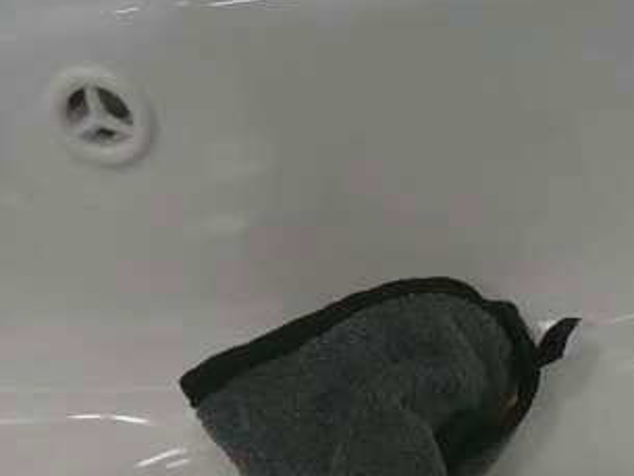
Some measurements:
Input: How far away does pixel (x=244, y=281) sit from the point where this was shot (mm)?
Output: 246 millimeters
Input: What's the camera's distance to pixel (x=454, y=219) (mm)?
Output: 222 millimeters
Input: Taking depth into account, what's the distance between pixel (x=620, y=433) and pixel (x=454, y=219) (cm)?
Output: 7.3 centimeters
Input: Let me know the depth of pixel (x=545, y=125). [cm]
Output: 20.3 centimeters
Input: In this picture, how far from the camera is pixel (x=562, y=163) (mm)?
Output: 206 millimeters
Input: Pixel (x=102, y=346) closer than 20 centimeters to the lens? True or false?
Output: false
